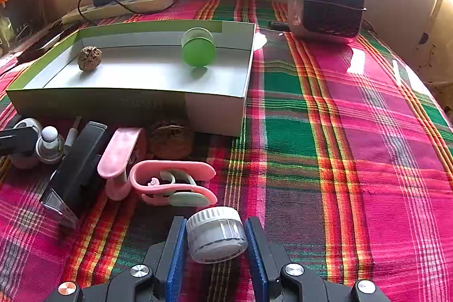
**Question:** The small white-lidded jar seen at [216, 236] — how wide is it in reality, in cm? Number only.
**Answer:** 2.5

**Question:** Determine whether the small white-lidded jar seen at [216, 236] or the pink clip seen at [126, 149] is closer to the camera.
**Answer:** small white-lidded jar

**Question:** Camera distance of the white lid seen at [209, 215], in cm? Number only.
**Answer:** 10.7

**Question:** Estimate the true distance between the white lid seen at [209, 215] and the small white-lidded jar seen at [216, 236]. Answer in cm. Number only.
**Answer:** 1.1

